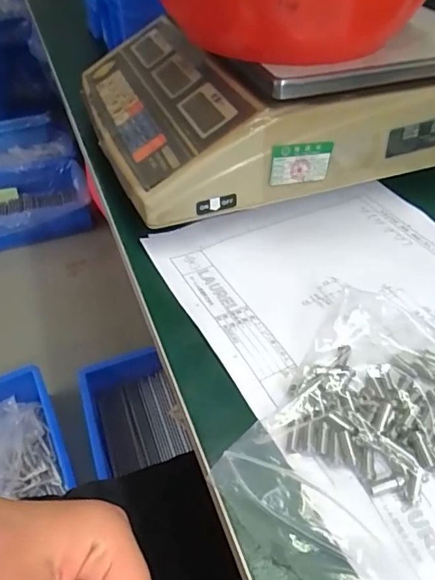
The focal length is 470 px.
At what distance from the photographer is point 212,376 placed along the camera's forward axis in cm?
27.1

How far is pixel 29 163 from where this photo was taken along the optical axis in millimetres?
1456

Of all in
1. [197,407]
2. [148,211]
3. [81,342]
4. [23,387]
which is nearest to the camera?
[197,407]

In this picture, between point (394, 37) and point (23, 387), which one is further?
point (23, 387)

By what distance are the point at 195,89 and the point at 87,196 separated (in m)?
1.111

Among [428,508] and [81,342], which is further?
[81,342]

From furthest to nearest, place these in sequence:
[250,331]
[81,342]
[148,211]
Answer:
[81,342] > [148,211] > [250,331]

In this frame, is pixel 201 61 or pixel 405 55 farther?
pixel 201 61

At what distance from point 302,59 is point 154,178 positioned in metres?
0.126

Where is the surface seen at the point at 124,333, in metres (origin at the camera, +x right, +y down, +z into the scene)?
(-0.254, 0.117, 1.311)

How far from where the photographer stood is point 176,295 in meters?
0.314

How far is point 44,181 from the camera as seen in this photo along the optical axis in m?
1.475

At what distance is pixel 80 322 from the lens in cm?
133.0

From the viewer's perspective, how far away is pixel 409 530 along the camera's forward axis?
8.19 inches

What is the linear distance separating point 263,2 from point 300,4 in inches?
0.86

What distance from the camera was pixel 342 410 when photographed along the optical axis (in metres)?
0.242

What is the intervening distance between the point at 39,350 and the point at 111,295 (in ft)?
0.839

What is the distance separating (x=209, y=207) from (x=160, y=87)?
12.7 centimetres

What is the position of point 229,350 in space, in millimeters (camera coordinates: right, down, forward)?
(7, 35, 280)

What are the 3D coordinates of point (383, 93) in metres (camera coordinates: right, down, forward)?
(0.117, -0.138, 0.327)

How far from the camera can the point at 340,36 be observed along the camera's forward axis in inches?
11.57

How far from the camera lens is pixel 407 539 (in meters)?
0.205

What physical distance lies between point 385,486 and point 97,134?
0.338 meters
